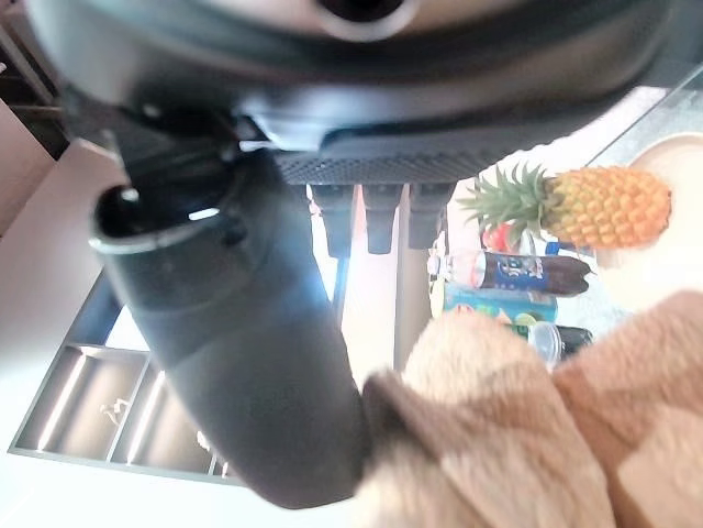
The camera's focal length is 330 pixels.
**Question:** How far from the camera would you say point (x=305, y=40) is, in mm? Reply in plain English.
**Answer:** 44 millimeters or so.

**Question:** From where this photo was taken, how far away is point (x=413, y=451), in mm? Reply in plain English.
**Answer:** I'd say 76 millimeters.

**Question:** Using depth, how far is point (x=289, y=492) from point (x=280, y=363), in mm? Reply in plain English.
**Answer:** Straight line: 41 millimeters.

